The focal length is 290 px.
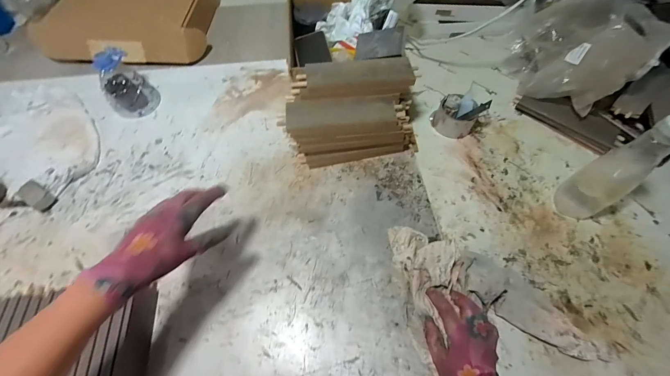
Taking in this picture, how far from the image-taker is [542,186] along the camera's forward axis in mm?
623

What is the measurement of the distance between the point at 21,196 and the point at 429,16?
1106mm

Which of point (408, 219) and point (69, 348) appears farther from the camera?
point (408, 219)

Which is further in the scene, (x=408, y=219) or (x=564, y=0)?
(x=564, y=0)

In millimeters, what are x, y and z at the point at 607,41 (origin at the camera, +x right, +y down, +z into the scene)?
(548, -295, 591)

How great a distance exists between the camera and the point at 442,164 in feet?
2.122

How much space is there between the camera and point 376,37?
621 millimetres

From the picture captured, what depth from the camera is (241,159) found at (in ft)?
2.092

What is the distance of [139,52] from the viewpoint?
76.6 cm

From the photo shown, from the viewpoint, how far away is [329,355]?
44.2 centimetres

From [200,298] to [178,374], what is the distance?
106 millimetres

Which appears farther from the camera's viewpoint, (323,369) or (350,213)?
(350,213)

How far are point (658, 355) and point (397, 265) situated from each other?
41.6 centimetres

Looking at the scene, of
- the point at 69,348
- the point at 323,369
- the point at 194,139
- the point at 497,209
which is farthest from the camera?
the point at 194,139

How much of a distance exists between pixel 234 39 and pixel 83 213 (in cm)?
59.4

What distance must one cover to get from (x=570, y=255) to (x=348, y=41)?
65.0cm

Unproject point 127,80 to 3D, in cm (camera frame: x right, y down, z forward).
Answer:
(-48.5, -25.1, 68.6)

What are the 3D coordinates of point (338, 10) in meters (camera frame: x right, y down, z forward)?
(0.009, -0.447, 0.737)

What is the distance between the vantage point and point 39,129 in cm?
66.9

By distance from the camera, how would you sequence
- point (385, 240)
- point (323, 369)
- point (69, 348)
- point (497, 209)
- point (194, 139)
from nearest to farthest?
point (69, 348) → point (323, 369) → point (385, 240) → point (497, 209) → point (194, 139)

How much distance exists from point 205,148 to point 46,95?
382 millimetres

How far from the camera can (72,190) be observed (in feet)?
1.997

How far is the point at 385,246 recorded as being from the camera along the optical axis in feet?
1.737
